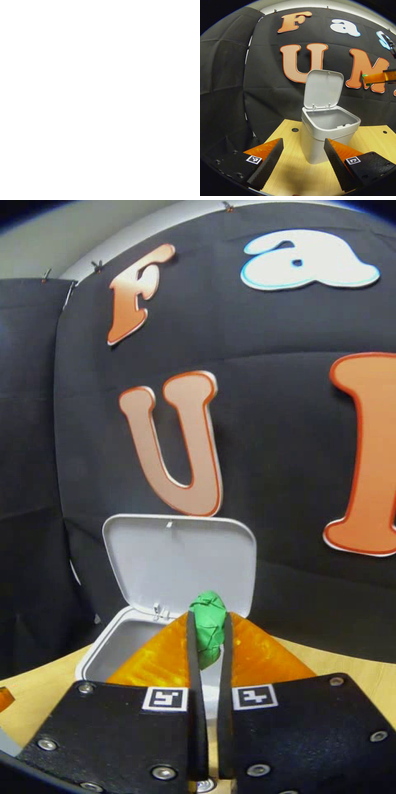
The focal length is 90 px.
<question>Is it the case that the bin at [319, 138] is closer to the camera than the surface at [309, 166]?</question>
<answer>yes</answer>
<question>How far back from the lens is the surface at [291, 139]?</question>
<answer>about 0.573 m</answer>
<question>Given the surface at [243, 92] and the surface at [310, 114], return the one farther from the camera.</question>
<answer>the surface at [243, 92]</answer>
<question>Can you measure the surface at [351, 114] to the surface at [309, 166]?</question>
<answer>about 0.388 m</answer>
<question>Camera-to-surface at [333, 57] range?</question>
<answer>about 0.474 m</answer>
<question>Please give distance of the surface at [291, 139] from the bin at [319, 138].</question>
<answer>about 0.396 m</answer>
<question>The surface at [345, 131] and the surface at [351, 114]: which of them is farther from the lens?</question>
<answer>the surface at [351, 114]</answer>
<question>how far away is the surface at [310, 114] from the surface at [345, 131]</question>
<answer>about 0.206 m</answer>
